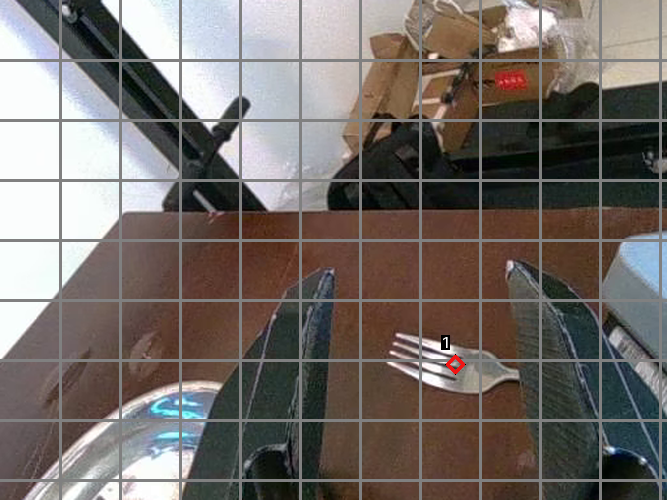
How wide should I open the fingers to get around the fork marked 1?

0.023 meters.

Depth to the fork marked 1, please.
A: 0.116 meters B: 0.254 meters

B

